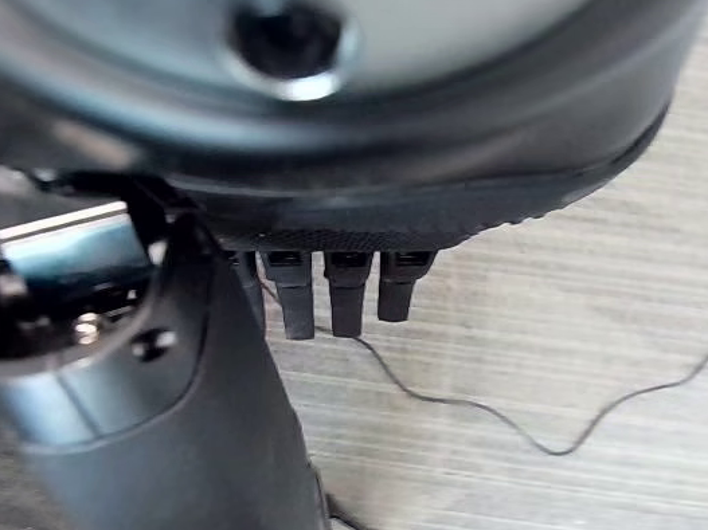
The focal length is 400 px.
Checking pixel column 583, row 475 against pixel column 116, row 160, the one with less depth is pixel column 116, row 160.
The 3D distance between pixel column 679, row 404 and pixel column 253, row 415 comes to 80.0 centimetres.
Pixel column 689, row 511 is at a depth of 59.9 centimetres.
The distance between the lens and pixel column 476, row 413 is 63.3 centimetres.
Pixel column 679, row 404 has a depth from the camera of 64.0 centimetres.
